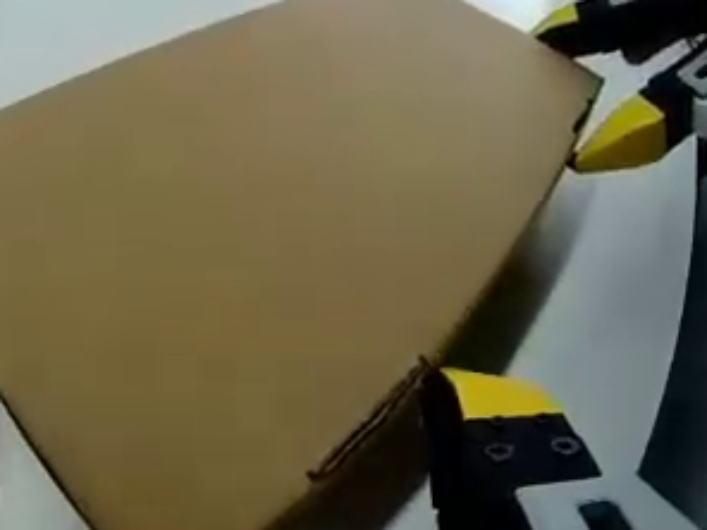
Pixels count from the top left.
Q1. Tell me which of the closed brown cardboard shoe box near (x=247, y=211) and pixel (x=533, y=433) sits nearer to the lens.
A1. Pixel (x=533, y=433)

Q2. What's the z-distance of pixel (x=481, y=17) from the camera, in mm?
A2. Roughly 257 mm

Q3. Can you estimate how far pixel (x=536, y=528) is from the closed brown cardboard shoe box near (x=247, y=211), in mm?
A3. Roughly 103 mm

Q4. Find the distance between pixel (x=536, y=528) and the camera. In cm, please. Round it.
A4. Roughly 7 cm

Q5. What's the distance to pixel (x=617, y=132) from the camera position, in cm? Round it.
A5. Roughly 20 cm

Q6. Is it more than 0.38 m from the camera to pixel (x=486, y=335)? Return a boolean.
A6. False

